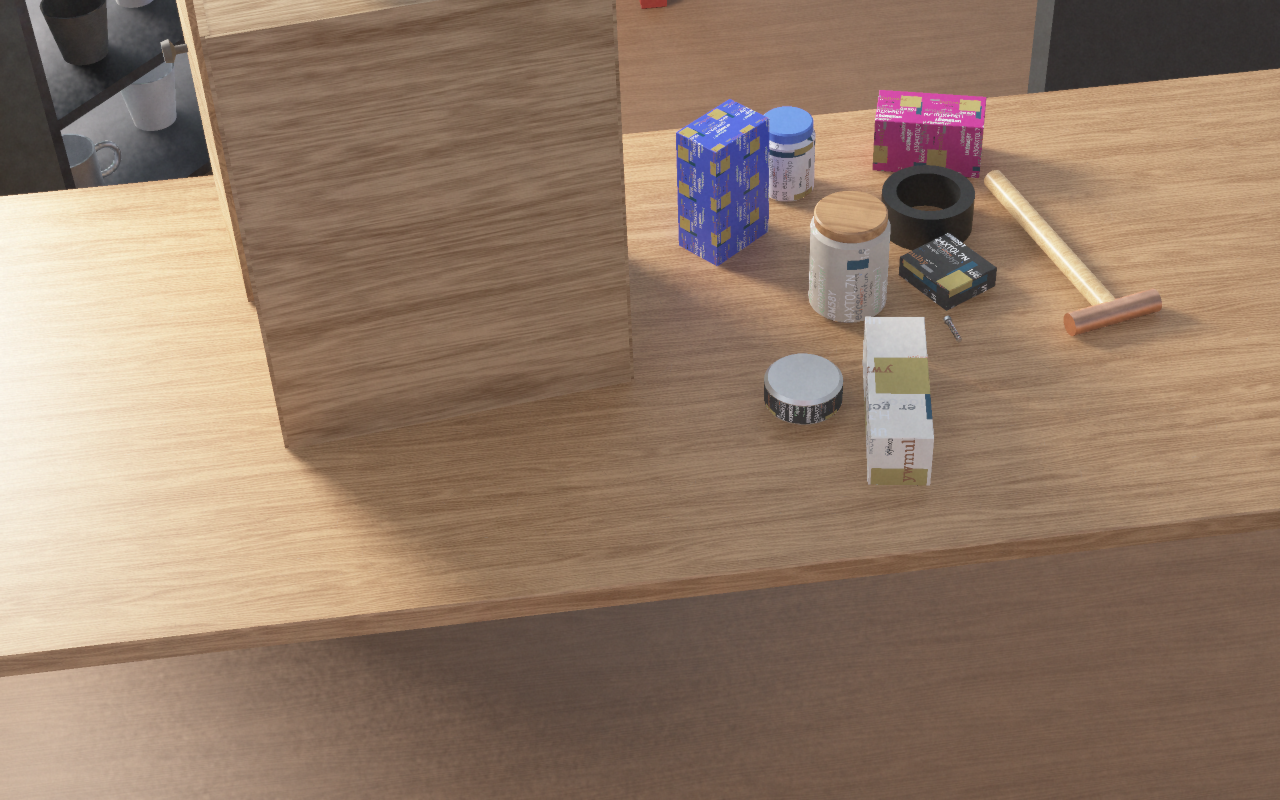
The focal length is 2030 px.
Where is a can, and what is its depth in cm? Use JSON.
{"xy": [803, 389], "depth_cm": 216.2}
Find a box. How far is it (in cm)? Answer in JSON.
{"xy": [723, 181], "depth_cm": 231.0}
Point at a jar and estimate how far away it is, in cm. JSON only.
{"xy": [791, 153], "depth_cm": 241.9}
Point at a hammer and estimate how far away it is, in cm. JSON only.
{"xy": [1072, 267], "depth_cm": 232.1}
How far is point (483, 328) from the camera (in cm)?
213.2
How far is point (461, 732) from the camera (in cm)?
294.3
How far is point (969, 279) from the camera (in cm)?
230.2
